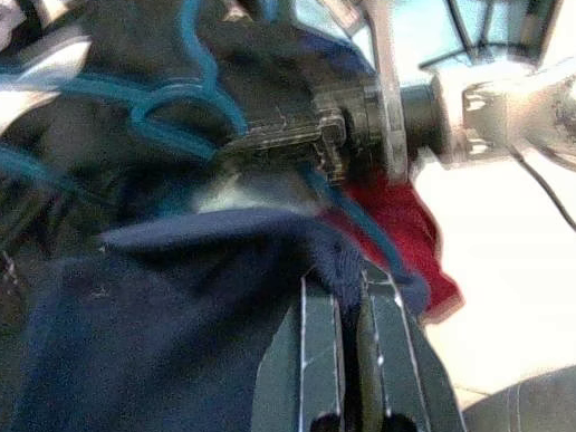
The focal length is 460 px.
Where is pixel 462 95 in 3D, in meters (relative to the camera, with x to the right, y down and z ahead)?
(0.103, -0.071, 0.262)

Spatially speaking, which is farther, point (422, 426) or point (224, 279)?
point (224, 279)

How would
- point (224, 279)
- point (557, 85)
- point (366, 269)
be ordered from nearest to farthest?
1. point (366, 269)
2. point (224, 279)
3. point (557, 85)

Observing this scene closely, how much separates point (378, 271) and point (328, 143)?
0.641 ft

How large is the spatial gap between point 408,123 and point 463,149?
0.040m

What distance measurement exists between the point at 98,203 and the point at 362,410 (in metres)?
0.298

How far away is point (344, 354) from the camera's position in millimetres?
81

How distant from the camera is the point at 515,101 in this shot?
256mm

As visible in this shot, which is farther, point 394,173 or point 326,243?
point 394,173

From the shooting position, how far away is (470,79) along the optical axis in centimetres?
26.1

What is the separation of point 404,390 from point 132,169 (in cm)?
27.6

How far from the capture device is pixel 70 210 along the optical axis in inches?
12.95

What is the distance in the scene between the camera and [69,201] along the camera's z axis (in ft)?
1.073

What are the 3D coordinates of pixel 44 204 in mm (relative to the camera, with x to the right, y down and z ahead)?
(-171, -8, 327)

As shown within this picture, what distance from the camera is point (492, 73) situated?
26.0cm

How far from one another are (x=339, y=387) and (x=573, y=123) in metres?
0.253

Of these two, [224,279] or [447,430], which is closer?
[447,430]

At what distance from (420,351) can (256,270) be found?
55mm

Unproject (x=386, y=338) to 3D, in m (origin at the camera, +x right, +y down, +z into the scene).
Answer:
(0.016, 0.020, 0.075)

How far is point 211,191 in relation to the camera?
11.77 inches

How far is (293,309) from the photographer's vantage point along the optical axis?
8.2 cm

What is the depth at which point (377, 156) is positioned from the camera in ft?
0.940

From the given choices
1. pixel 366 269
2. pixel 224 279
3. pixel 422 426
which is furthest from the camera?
pixel 224 279
